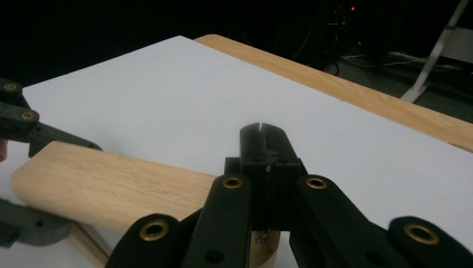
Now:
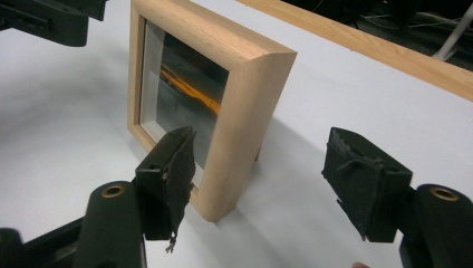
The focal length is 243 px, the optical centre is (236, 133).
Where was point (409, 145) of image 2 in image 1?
[406, 191]
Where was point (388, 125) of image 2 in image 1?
[384, 172]
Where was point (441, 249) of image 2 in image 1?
on the gripper
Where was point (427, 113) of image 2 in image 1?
[417, 158]
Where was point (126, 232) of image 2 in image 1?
on the gripper
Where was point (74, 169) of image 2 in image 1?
hidden
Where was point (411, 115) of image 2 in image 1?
[403, 161]
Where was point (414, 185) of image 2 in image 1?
hidden
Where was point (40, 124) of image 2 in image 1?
hidden
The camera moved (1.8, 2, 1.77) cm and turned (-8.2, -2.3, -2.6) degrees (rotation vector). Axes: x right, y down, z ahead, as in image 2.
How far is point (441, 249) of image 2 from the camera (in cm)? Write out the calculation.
In image 1: it moves with the camera, so can't triangulate
Estimated depth ~ 4.6 cm
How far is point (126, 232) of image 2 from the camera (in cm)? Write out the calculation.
In image 1: it moves with the camera, so can't triangulate
Estimated depth ~ 5.0 cm
